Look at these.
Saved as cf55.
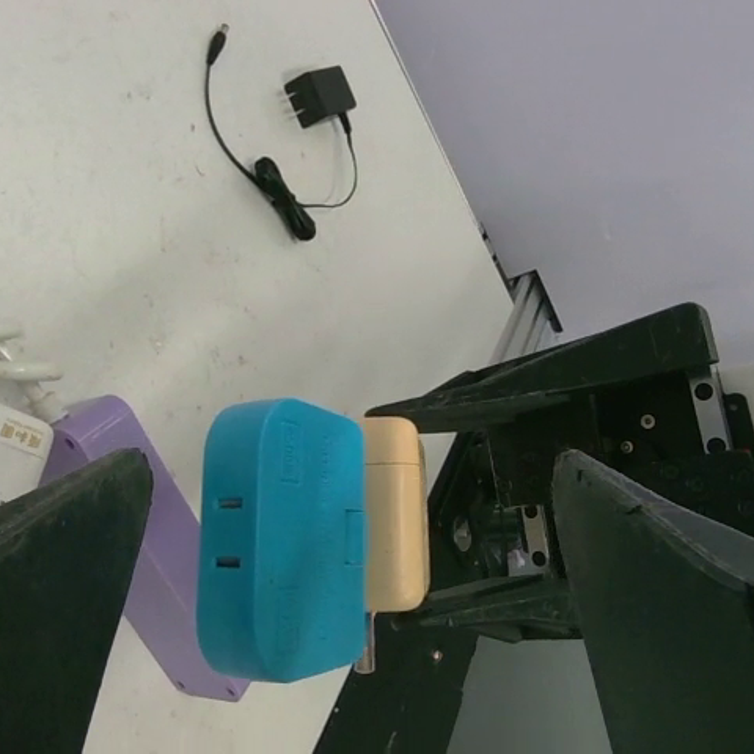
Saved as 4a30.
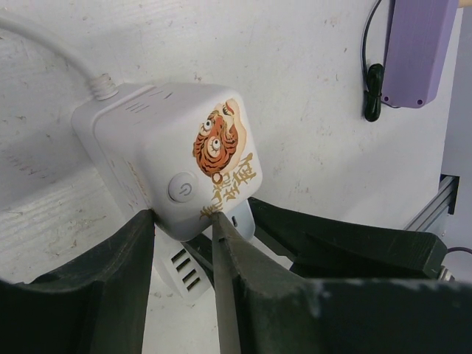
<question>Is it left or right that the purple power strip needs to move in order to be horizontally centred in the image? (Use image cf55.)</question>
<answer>Right</answer>
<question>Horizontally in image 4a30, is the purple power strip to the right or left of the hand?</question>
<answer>Right</answer>
